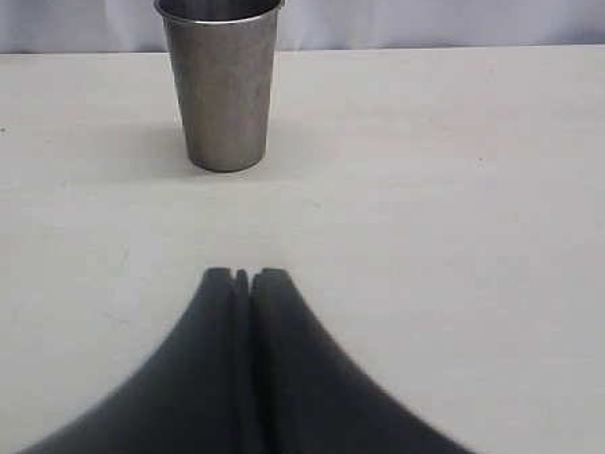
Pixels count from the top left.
At what distance from the camera does pixel (382, 219) appear?
a: 3.111 m b: 1.639 m c: 0.864 m d: 0.455 m
d: 0.455 m
Estimate how far from the lens pixel (201, 83) is.
a: 0.444 m b: 0.793 m c: 0.249 m
a: 0.444 m
Guess how far pixel (146, 322) is from the lens.
a: 0.372 m b: 0.211 m c: 0.657 m
a: 0.372 m
